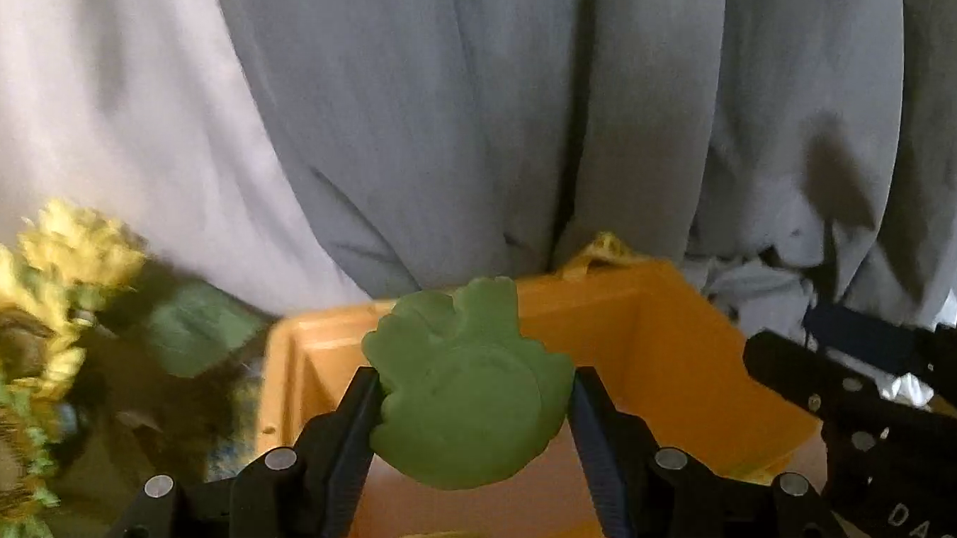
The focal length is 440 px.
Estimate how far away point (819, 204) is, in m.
0.329
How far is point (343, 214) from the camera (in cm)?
33.2
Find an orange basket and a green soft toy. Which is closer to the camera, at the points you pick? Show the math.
Orange basket: pixel (663, 351), depth ≈ 30.6 cm
Green soft toy: pixel (478, 396), depth ≈ 10.0 cm
Compare the depths: 10.0 < 30.6
Answer: green soft toy
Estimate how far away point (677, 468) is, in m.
0.069
